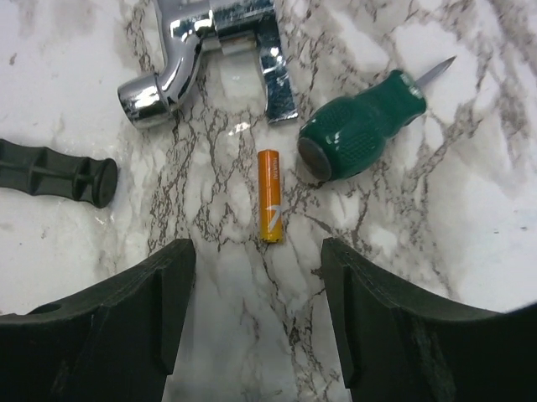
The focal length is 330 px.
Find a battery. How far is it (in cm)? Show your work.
Position in the image: (270, 195)
Opposite edges: (268, 149), (271, 242)
Apparent size = sqrt((271 - 268)^2 + (242 - 149)^2) = 93 px
Real size: about 4.4 cm
Depth = focal length * real size / apparent size = 330 * 4.4 / 93 = 15.6 cm
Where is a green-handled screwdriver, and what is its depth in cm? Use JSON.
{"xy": [361, 125], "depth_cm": 13.5}
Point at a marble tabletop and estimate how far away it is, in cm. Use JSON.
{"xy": [470, 251], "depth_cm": 16.3}
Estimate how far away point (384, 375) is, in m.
0.072
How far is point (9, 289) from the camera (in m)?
0.150
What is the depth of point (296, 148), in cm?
16.5
